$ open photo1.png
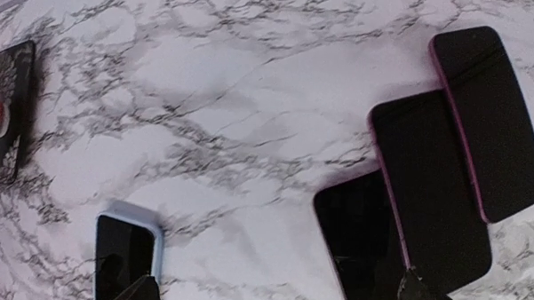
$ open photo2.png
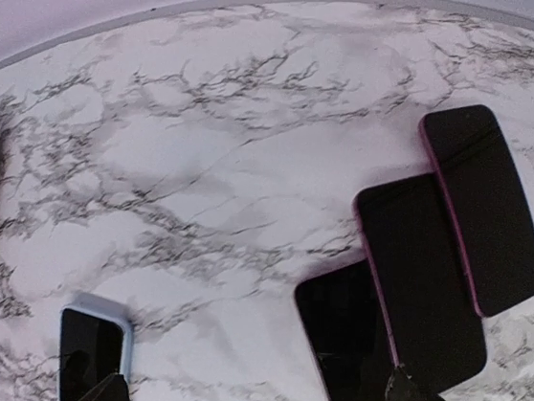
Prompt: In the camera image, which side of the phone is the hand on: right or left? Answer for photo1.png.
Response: Left

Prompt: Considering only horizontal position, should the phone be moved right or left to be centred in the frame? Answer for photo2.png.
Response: Left

